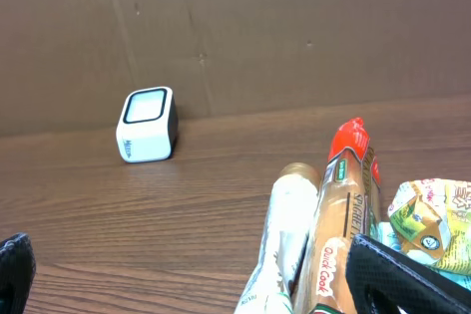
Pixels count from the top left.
Euclidean distance to the scanner at [145, 126] from fingertips = 44.1cm.
the spaghetti pack at [343, 215] separation from fingertips = 19.9cm.
